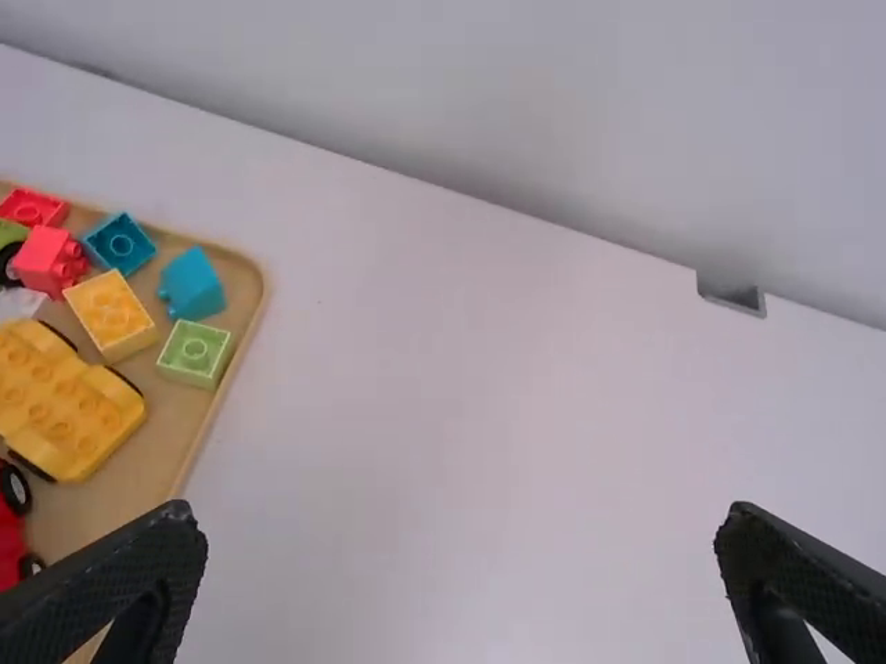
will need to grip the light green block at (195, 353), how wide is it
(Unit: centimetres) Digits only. 4
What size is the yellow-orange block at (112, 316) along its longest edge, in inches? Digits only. 2
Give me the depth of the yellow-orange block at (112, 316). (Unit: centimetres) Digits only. 32
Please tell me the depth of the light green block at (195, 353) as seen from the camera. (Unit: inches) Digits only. 13
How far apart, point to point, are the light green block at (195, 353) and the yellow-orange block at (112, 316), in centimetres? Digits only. 5
